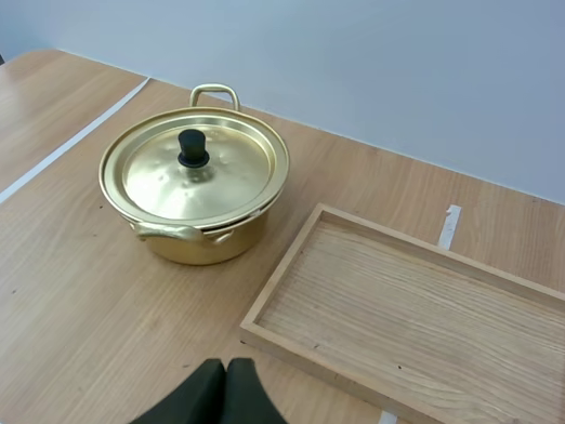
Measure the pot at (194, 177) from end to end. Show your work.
True span ≈ 16.7 cm
Edges: (151, 117), (255, 243)
Apparent span = √((255 − 151)² + (243 − 117)²) = 163 px
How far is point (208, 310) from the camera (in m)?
0.372
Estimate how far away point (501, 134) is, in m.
0.441
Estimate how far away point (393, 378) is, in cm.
32.8
